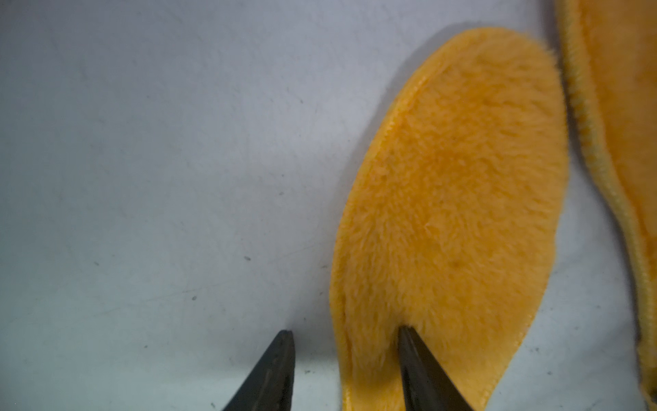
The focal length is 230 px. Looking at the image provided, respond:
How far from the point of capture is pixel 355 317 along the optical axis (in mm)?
81

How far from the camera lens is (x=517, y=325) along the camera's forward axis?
0.089 m

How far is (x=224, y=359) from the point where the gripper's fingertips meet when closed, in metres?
0.048

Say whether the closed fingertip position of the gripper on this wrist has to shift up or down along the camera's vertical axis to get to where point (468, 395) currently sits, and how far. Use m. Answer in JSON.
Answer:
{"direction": "down", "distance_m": 0.020}

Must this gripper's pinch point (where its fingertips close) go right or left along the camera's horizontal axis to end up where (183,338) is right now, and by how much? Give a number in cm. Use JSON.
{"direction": "left", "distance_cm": 6.3}

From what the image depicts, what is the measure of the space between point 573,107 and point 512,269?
55mm

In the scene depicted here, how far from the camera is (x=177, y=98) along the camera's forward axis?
74 millimetres

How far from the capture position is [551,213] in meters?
0.082

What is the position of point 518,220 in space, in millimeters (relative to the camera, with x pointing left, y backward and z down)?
(-64, -82, 4)

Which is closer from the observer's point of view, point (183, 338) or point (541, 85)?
point (541, 85)

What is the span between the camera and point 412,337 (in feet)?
0.273

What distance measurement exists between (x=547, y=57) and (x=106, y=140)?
0.143 metres

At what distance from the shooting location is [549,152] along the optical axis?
0.078 metres

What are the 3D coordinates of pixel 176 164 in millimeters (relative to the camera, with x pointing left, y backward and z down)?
(55, -78, -13)

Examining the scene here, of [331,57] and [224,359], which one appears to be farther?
[224,359]

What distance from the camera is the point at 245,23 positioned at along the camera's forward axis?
0.228 feet

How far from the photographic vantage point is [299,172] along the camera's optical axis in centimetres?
7.9

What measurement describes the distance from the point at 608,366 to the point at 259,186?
0.162m

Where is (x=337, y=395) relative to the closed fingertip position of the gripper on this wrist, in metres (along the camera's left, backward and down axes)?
(0.001, -0.005, 0.026)

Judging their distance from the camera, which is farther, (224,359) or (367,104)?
(224,359)

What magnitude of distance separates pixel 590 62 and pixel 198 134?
12.5 centimetres

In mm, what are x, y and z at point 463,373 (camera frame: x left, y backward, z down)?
(-48, -89, 61)

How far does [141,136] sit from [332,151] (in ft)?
0.209

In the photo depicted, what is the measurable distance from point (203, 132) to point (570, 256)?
13.9 cm

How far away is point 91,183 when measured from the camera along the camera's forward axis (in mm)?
79
